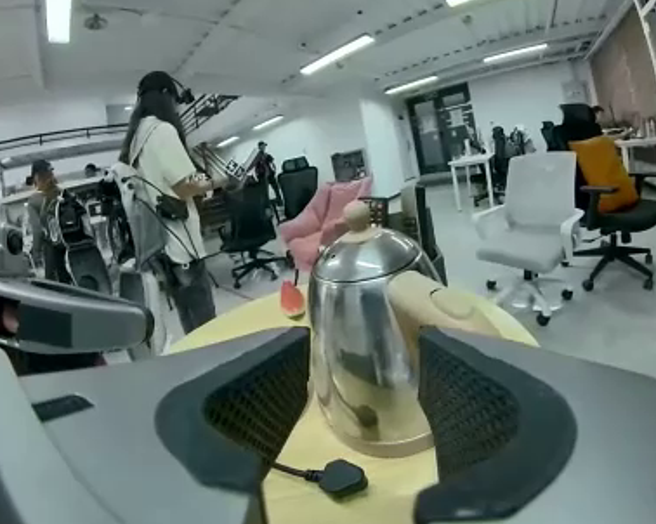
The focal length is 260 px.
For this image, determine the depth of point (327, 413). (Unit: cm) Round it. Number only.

25

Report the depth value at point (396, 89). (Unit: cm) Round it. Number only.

434

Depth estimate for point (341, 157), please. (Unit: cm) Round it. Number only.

496

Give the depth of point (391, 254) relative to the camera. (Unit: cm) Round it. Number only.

20

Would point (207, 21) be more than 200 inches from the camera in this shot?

no

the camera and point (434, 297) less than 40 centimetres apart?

yes

